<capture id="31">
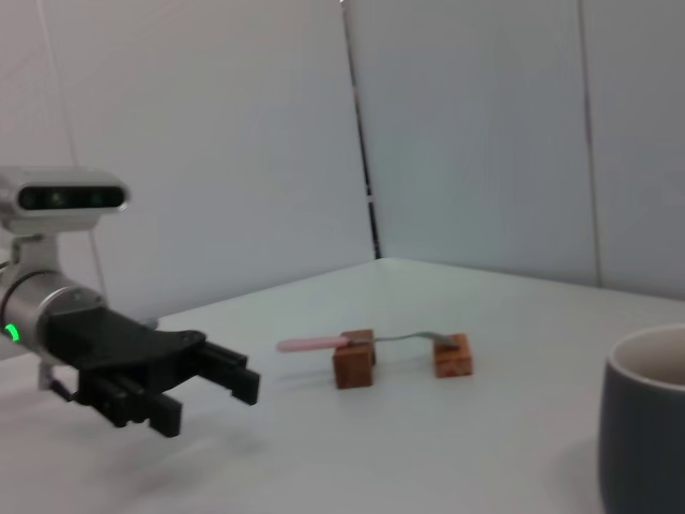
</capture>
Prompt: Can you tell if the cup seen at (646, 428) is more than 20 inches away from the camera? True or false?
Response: false

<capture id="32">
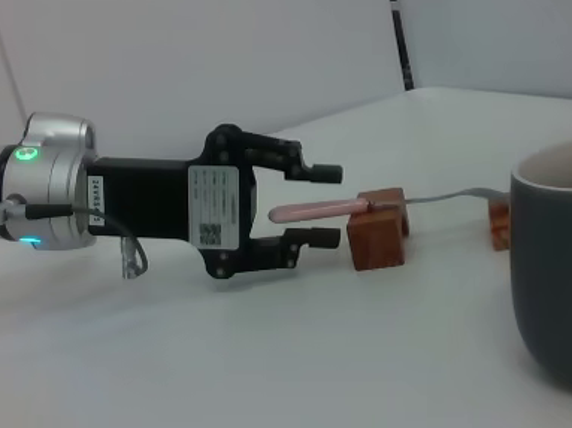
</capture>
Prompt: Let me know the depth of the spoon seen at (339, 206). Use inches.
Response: ~21.1 inches

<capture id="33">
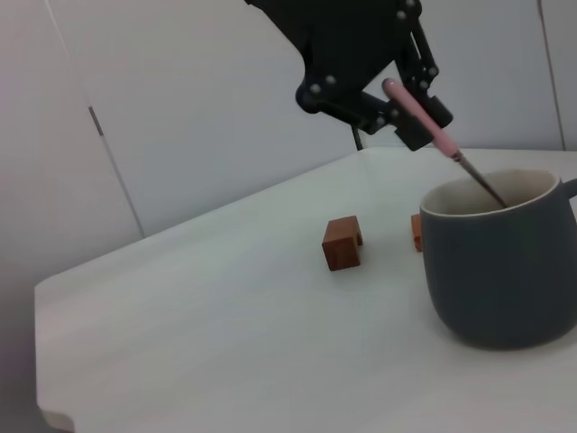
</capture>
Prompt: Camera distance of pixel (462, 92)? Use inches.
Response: ~29.3 inches

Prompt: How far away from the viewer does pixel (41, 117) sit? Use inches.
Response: ~30.8 inches

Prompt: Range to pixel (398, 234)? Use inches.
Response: ~21.5 inches

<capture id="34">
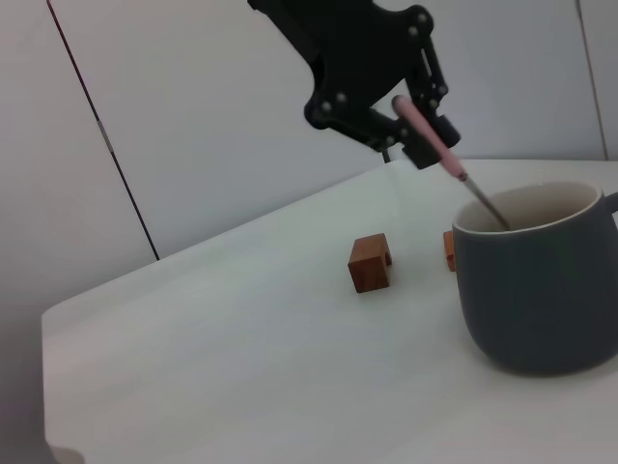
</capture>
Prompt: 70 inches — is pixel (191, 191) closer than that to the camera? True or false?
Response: true

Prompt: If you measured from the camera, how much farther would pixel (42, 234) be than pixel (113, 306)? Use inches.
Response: ~4.2 inches

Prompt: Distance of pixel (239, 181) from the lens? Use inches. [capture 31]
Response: ~35.9 inches

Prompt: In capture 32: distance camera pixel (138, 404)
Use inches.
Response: ~16.9 inches

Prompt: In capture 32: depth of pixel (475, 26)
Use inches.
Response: ~34.9 inches

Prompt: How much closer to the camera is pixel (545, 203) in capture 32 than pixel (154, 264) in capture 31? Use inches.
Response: 21.2 inches

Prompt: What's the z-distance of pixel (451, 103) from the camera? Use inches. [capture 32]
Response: ~35.5 inches

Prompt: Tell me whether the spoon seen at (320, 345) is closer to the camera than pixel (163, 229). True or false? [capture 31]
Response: true

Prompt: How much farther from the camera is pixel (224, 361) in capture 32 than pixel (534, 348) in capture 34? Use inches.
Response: 5.5 inches

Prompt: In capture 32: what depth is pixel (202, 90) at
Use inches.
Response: ~36.2 inches

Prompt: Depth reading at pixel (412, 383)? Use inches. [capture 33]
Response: ~12.5 inches

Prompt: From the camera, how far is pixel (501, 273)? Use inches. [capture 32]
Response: ~19.0 inches

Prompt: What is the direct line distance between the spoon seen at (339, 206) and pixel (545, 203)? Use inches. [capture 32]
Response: ~8.3 inches

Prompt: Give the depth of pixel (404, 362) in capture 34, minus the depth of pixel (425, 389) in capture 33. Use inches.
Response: 2.7 inches

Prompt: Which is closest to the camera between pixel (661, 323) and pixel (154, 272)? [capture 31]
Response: pixel (661, 323)

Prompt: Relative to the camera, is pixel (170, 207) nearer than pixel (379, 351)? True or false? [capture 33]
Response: false

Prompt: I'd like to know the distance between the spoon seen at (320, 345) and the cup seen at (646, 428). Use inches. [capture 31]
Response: ~11.9 inches

